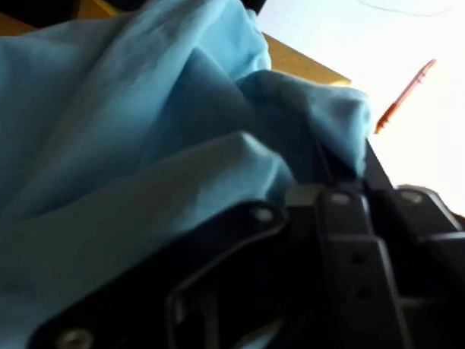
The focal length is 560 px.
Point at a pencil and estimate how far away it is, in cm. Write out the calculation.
Location: (423, 71)
Edge pixels: (374, 131), (432, 59)
Size in the image = √((432 − 374)² + (131 − 59)²) = 92 px
True size ≈ 7.9 cm
Depth = focal length × true size / size in the image = 560 × 7.9 / 92 = 48.1 cm
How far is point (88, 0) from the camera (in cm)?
47.3
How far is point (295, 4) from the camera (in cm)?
44.1
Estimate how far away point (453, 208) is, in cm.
51.3
